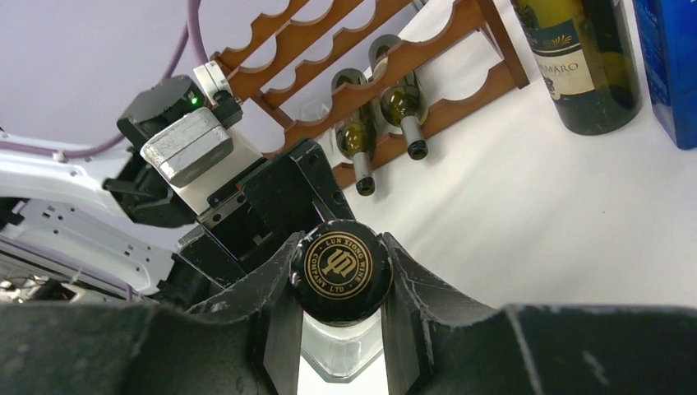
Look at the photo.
Which side edge of the image, left or right, would the blue bottle at (666, 82) reach if pushed sideways along the longest route out?
Answer: left
To get the blue bottle at (666, 82) more centred, should the arm rotate the camera a bit right?
Answer: yes
